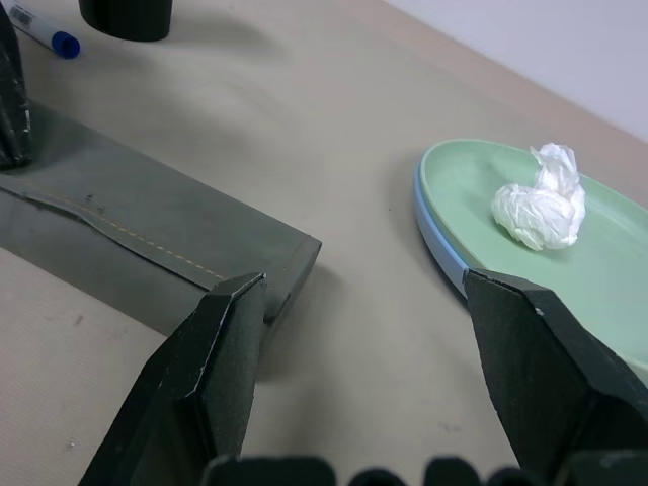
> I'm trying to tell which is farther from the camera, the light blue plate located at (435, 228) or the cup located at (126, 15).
the cup
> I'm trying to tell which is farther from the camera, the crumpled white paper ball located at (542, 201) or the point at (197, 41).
the point at (197, 41)
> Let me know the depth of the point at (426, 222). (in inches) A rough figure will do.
7 inches
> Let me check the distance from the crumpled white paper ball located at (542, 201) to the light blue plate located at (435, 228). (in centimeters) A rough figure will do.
7 centimeters
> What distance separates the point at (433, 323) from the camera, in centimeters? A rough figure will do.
17 centimeters
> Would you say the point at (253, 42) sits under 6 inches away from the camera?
no
